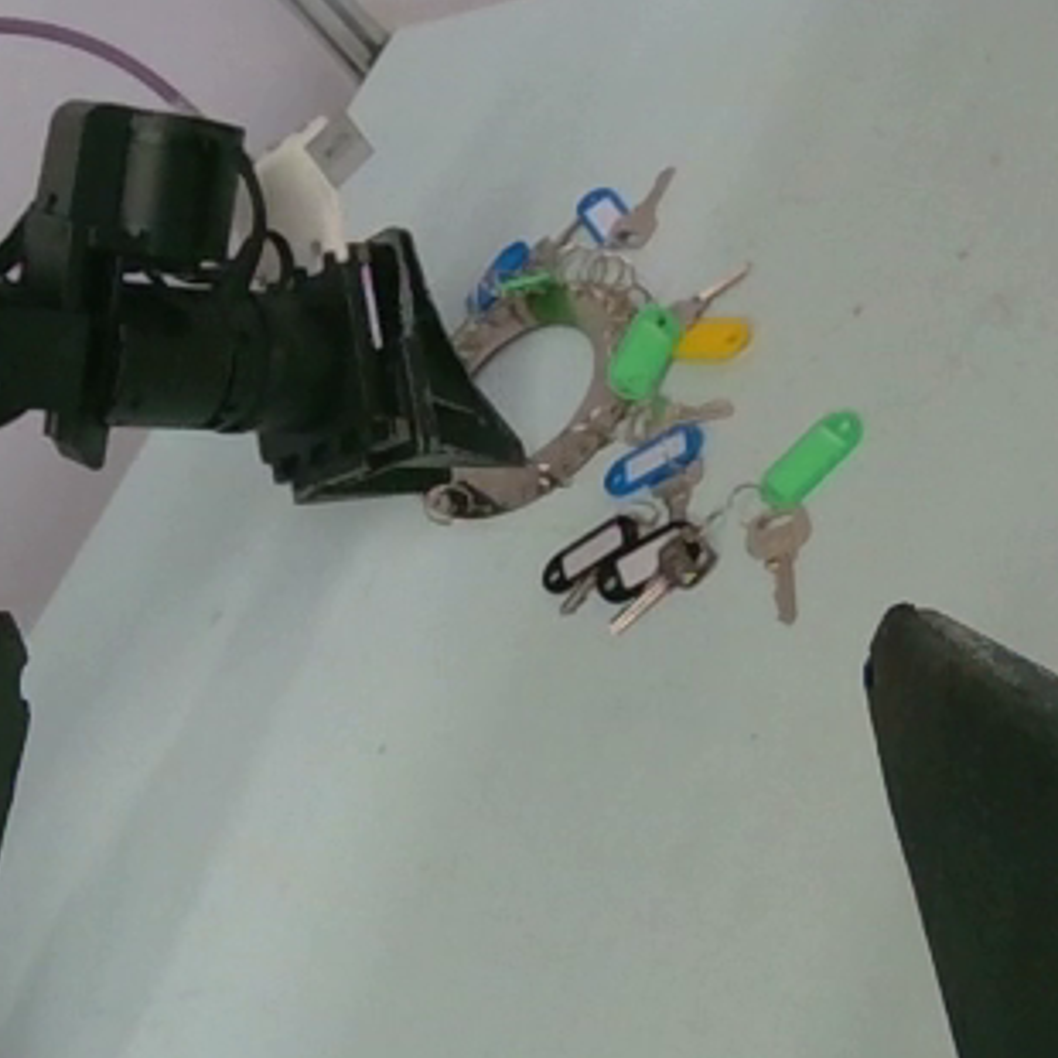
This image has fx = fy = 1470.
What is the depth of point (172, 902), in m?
0.667
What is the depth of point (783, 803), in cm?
49.9
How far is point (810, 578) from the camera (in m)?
0.547
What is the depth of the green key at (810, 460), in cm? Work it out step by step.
Actual span ≈ 4.9 cm
Opposite edges: (767, 504), (856, 414)
Apparent span = √((856 − 767)² + (504 − 414)²) = 127 px
Distance from the camera = focal length × actual span ÷ apparent span = 1470 × 4.9 ÷ 127 = 56.7 cm
